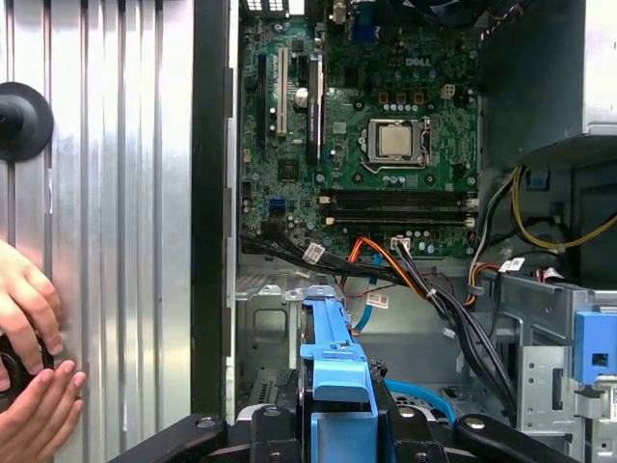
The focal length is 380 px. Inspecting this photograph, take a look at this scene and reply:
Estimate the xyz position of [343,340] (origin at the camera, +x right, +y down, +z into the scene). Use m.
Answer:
(0.015, 0.043, 0.158)

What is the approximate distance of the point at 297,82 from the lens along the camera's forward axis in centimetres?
38.6

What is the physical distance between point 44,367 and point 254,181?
0.284m

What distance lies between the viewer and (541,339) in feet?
0.937

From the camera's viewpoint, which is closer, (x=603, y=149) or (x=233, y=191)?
(x=233, y=191)

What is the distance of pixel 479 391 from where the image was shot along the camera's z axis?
390 mm

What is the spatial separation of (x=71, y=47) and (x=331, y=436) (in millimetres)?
473

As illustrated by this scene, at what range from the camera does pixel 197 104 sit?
23.6 centimetres

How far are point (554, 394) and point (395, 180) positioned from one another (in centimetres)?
22.8

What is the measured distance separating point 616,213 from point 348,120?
0.851ft

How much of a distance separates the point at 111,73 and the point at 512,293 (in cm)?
45.7

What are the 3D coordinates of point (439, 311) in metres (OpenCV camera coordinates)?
(0.117, 0.066, 0.339)

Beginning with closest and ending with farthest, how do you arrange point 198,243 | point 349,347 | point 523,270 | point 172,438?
point 172,438
point 349,347
point 198,243
point 523,270

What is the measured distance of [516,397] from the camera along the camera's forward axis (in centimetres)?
28.6

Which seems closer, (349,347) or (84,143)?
(349,347)

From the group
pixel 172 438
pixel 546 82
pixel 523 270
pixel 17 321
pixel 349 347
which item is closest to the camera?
pixel 172 438

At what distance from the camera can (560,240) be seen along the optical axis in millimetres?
403

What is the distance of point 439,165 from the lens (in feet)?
1.297

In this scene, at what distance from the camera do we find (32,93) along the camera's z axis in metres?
0.403

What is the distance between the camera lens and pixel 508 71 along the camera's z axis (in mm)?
351

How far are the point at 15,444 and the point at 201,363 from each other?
10.91 inches

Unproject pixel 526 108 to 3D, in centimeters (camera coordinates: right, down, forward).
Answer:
(18.6, -10.9, 32.1)

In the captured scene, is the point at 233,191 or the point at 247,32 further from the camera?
the point at 247,32
